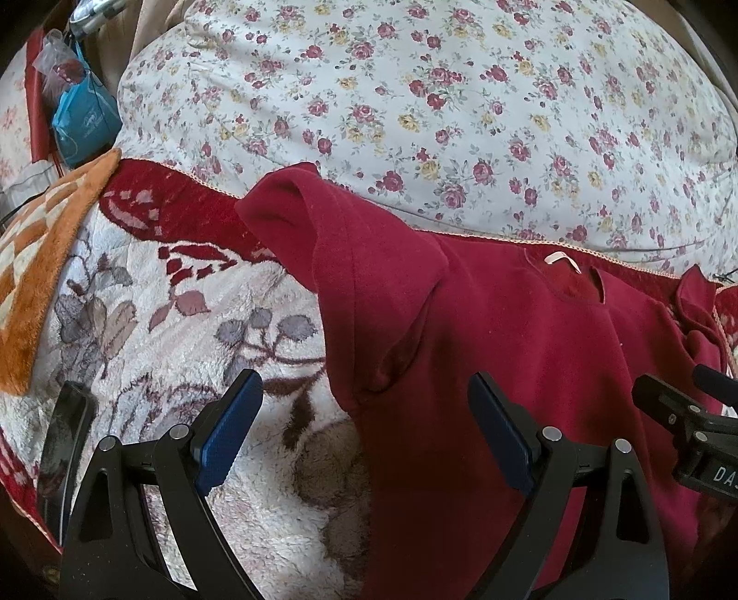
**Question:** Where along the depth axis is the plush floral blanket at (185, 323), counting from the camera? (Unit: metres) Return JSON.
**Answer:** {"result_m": 0.209}

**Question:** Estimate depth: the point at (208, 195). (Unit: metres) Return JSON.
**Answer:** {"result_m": 0.331}

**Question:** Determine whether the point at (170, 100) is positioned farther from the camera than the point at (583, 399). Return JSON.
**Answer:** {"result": true}

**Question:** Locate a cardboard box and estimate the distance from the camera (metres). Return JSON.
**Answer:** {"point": null, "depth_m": null}

